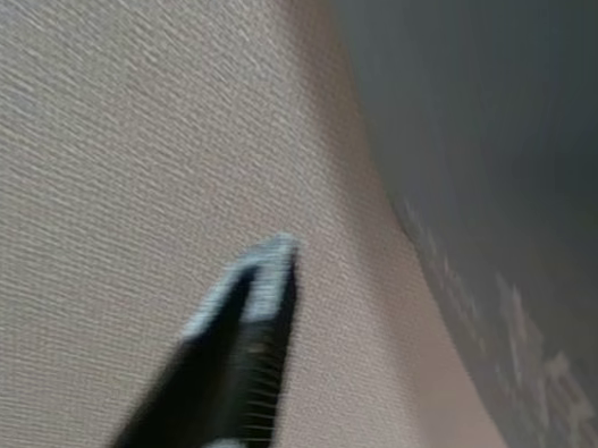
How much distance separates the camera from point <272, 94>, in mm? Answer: 150
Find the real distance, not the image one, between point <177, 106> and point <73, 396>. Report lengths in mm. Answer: 75
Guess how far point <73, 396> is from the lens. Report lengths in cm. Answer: 17.7
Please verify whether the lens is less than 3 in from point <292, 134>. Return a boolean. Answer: False
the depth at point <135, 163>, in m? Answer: 0.149
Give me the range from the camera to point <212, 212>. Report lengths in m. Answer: 0.161
